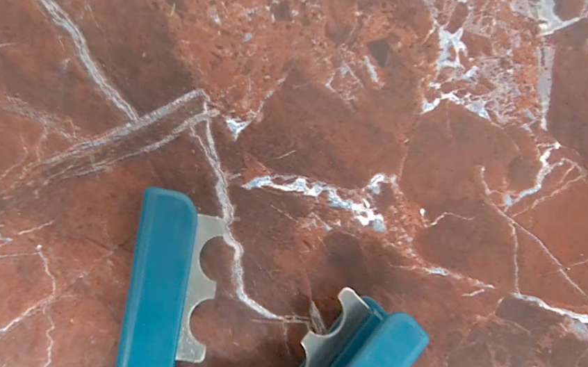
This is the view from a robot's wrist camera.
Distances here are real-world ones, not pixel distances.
How distant is the point at [222, 347] from the point at [427, 21]? My estimate is 135 millimetres.
Does the point at [521, 138] appear closer to the camera than the point at [222, 347] in this picture? Write 1 for yes and 0 for no. 0
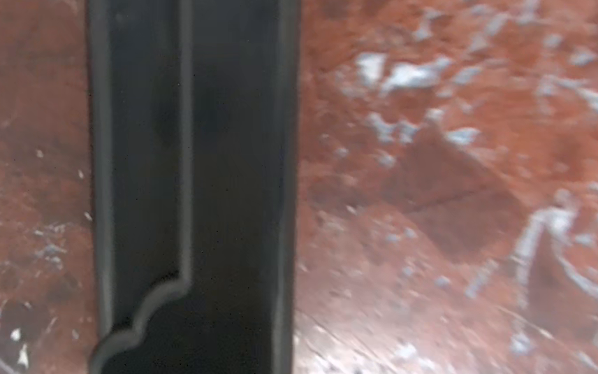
How distant is the point at [370, 161] from the point at [529, 291]? My estimate is 49 millimetres.
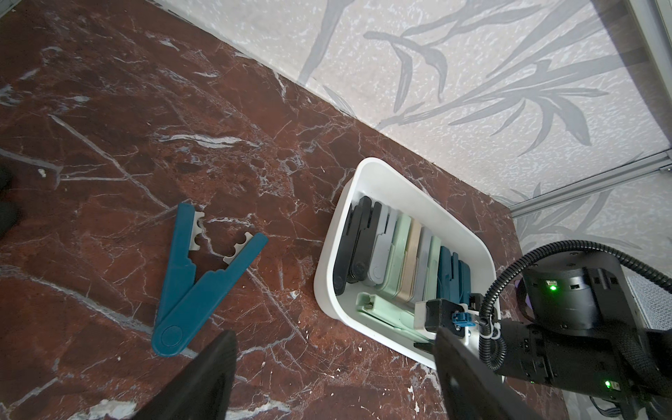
How distant is the point at [503, 76] from the mint green pliers @ [385, 313]? My estimate is 475 millimetres.
